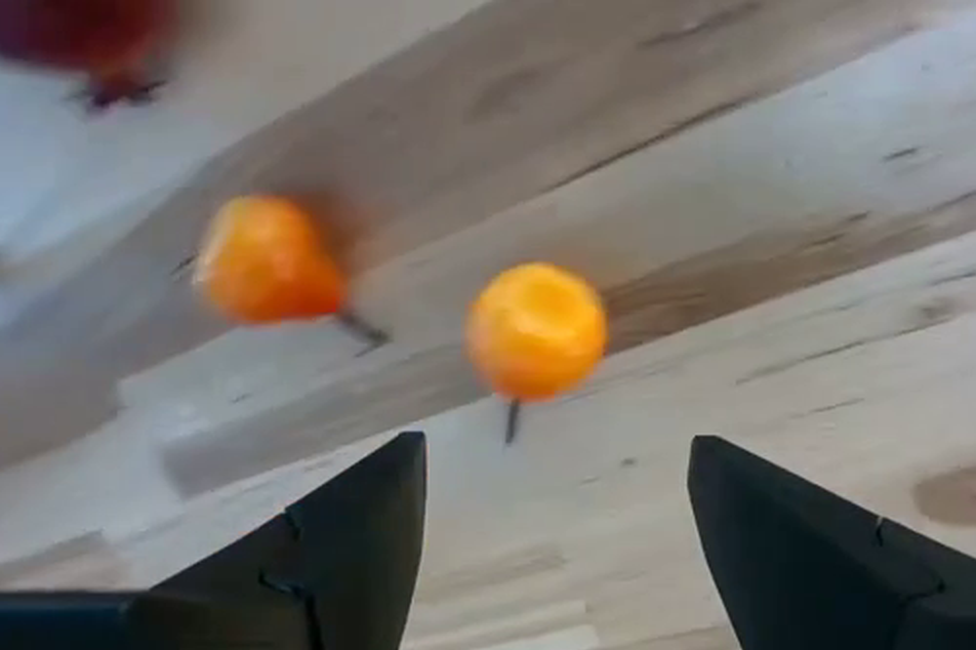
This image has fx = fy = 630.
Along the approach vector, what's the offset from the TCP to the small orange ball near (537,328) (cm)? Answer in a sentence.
Along the gripper's pointing direction, the small orange ball near (537,328) lies ahead of the fingertips by 3.4 cm.

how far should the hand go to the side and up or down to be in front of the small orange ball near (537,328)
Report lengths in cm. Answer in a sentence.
The sideways and vertical offset from the gripper's axis to the small orange ball near (537,328) is 0.1 cm to the left and 1.4 cm up.

